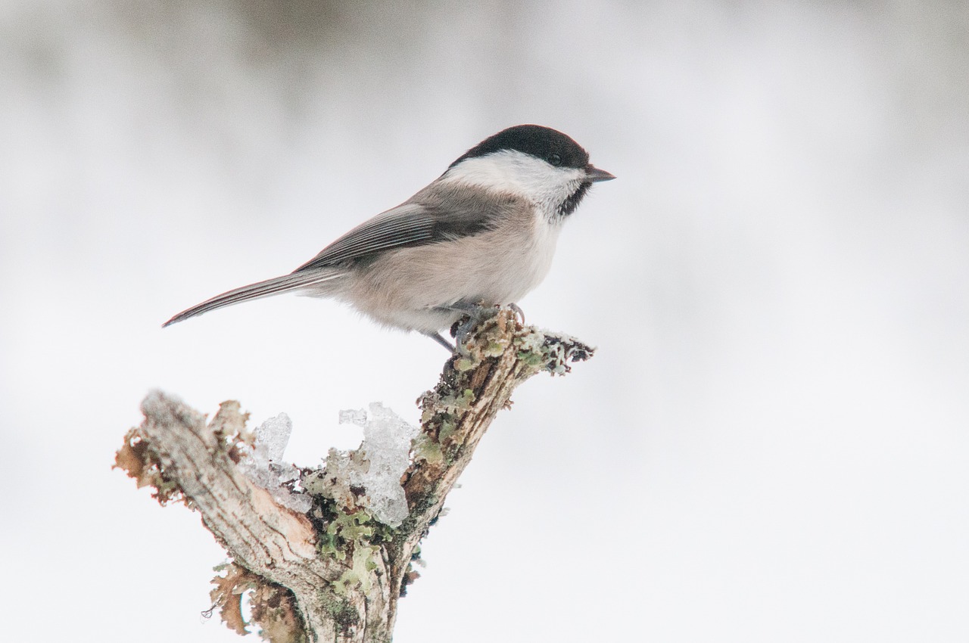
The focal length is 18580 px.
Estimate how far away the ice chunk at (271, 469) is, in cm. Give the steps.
Edges: (279, 413), (304, 514)
True size ≈ 2.6 cm
Size in pixels = sqrt((304 - 279)^2 + (514 - 413)^2) = 104 px
Distance = focal length * true size / size in pixels = 18580 * 2.6 / 104 = 464.5 cm
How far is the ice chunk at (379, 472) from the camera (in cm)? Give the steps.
Edges: (373, 402), (395, 527)
True size ≈ 3.3 cm
Size in pixels = sqrt((395 - 373)^2 + (527 - 402)^2) = 127 px
Distance = focal length * true size / size in pixels = 18580 * 3.3 / 127 = 482.8 cm
